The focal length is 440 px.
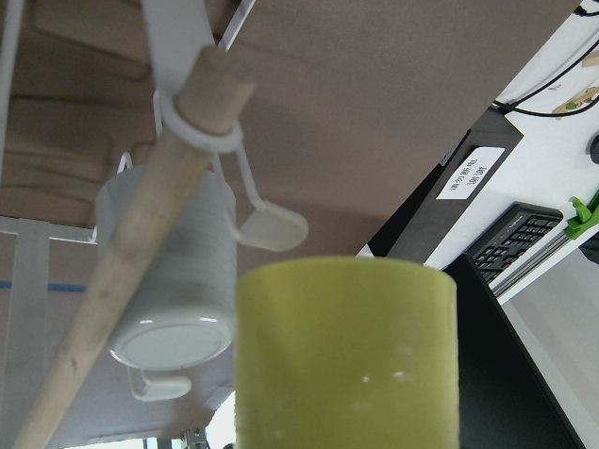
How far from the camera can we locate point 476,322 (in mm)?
470

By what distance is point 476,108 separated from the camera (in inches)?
14.68

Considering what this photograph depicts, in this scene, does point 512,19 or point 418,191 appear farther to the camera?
point 418,191

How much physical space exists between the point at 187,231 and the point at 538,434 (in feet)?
1.269

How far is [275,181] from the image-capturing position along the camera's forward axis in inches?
14.40

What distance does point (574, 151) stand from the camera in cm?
65.2

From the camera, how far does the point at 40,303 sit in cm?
27.7

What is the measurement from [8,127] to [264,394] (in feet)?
0.789

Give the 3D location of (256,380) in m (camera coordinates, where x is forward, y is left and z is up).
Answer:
(0.121, 0.012, -0.043)

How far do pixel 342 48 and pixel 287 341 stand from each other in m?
0.233

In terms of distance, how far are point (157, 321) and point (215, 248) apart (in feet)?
0.136

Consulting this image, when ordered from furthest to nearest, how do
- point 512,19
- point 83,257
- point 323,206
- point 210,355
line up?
1. point 323,206
2. point 83,257
3. point 512,19
4. point 210,355

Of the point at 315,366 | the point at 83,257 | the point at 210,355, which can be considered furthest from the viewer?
the point at 83,257

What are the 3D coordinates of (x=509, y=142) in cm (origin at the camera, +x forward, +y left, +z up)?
(48.2, -23.3, 9.0)

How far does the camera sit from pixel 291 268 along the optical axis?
0.393ft

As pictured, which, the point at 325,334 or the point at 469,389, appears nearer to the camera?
the point at 325,334

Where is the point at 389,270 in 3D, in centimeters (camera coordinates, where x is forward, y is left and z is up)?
(11.8, -2.4, -1.2)

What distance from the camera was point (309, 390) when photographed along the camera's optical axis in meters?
0.111

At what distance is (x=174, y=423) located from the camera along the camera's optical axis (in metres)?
0.699

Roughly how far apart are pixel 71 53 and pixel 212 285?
0.520 feet

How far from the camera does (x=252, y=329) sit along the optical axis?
125 millimetres

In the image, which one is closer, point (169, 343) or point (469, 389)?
point (169, 343)

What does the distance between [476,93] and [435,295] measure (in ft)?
0.949
